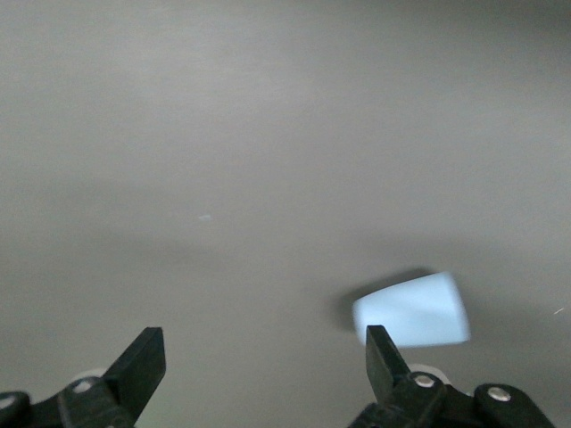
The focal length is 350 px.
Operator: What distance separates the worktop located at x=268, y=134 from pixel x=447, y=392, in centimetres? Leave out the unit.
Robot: 35.4
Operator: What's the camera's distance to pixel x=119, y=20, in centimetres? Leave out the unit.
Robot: 40.9
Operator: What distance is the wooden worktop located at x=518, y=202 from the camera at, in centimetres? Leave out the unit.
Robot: not visible
